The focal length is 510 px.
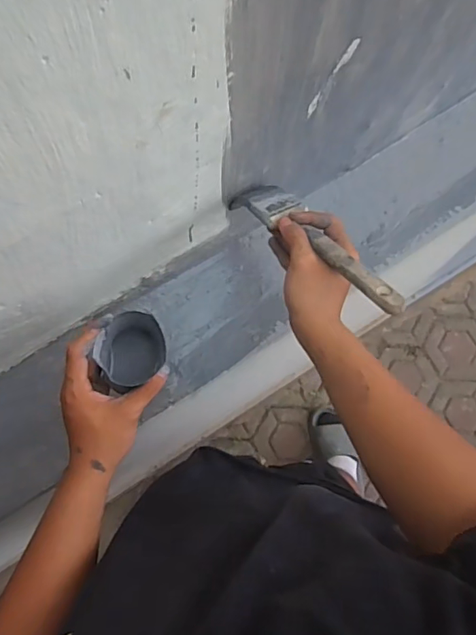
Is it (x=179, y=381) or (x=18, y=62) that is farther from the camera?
(x=179, y=381)

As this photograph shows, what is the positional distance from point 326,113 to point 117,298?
346 millimetres

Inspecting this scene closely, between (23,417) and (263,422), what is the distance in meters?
0.89

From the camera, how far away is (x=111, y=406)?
0.49m

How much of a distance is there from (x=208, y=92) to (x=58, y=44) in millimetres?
143

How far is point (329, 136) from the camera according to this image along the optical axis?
620mm

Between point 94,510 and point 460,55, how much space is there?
0.68 meters

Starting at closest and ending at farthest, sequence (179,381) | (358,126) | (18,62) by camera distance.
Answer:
(18,62) → (358,126) → (179,381)

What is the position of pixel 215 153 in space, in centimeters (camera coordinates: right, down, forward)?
(-2.3, -16.3, 50.3)

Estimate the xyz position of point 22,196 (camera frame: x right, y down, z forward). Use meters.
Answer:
(-0.168, -0.095, 0.395)

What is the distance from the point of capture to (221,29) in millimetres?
361

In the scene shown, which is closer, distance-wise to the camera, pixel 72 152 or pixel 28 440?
pixel 72 152

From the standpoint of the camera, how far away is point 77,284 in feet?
1.89

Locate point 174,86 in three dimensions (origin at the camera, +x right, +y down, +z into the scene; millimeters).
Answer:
(-48, -175, 383)

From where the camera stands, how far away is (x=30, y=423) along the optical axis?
685 millimetres

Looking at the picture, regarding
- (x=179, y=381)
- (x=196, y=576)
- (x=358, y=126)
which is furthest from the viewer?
(x=179, y=381)

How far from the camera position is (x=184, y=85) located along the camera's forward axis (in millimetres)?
389

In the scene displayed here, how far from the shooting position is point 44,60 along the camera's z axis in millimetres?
301

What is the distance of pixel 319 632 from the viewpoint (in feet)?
0.84

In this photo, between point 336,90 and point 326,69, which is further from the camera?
point 336,90

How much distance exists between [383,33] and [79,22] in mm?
318

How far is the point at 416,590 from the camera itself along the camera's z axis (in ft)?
0.92

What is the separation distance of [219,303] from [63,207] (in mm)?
325
